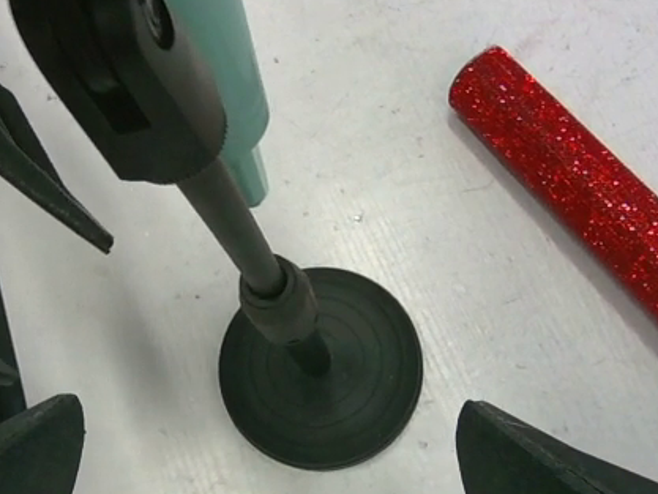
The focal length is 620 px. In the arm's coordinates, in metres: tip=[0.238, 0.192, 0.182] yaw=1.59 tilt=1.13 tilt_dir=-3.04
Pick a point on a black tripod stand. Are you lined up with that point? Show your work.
Black tripod stand: at (321, 351)
Where the gripper would land if lowered straight down: (332, 460)
Error right in the image: about -0.002 m
Error up in the image: about 0.051 m
Image right, in the arm's axes = (cos(yaw), sin(yaw)) = (cos(1.59), sin(1.59)) = (-0.019, 1.000)
Image up, in the arm's axes = (-sin(yaw), cos(yaw)) = (-1.000, -0.019)
Move = error right * image right + error up * image up = -0.002 * (-0.019, 1.000) + 0.051 * (-1.000, -0.019) = (-0.051, -0.003) m
New position = tip + move = (0.238, 0.192) + (-0.051, -0.003) = (0.187, 0.189) m
Distance to move = sqrt((-0.051)^2 + (-0.003)^2) = 0.051 m
Lined up (within 0.02 m)? 0.051 >= 0.02, so no
